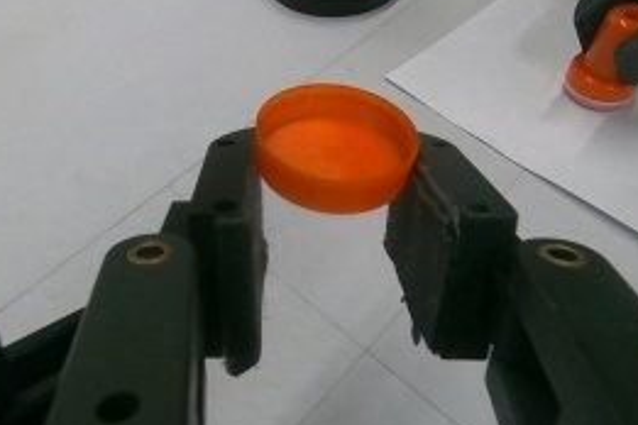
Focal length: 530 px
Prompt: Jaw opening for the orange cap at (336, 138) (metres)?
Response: Approximately 0.032 m.

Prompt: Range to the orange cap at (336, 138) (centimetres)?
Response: I'd say 11.0 cm.

